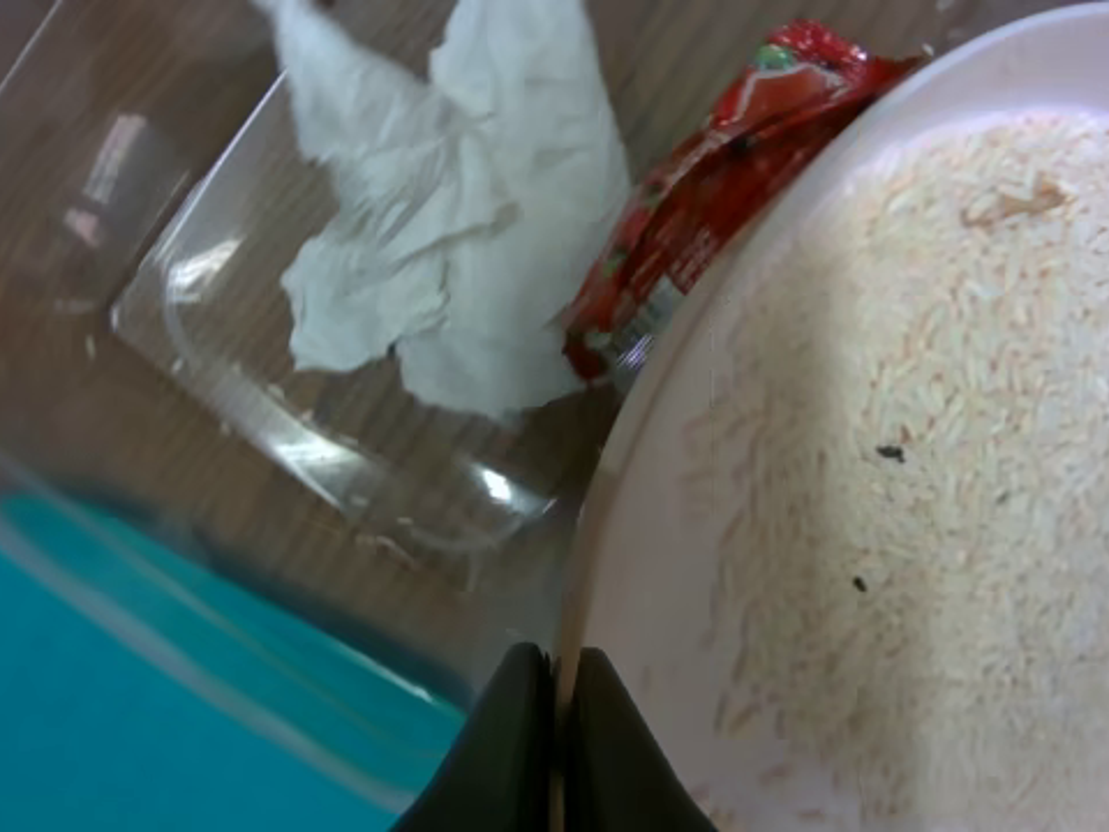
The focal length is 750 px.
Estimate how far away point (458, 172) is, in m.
0.21
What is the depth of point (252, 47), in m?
0.24
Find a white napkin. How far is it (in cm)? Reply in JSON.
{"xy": [477, 162], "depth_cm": 20.9}
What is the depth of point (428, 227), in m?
0.22
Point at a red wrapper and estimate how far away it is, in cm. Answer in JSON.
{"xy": [809, 82], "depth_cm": 22.6}
